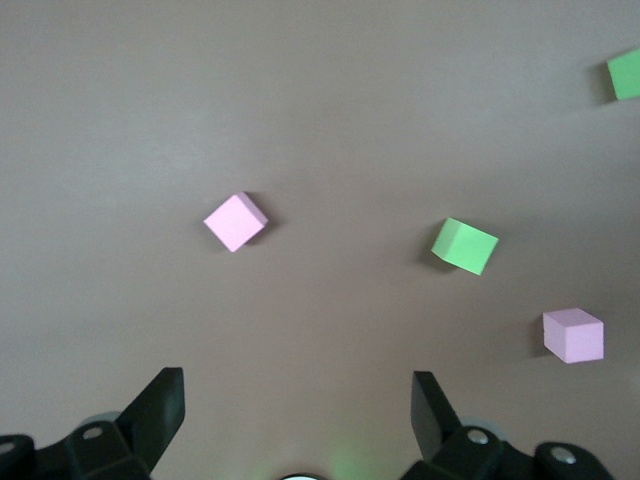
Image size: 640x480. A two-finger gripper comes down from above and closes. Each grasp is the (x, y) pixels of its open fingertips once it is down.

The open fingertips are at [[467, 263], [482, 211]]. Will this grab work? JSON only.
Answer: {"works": false, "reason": "finger_hits_object"}

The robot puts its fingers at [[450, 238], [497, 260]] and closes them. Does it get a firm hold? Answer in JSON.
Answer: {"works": false, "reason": "finger_hits_object"}

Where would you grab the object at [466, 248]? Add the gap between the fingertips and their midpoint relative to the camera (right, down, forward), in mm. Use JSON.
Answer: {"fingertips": [[451, 272], [476, 218]], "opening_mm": 89, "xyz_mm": [213, 2, 587]}

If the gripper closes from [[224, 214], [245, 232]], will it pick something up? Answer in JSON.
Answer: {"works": false, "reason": "too_narrow"}

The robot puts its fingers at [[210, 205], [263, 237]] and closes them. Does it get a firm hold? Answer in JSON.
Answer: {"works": true}

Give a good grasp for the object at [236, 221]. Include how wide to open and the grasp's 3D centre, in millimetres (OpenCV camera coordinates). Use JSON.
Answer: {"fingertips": [[222, 198], [253, 241]], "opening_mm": 76, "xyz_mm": [-125, -35, 571]}

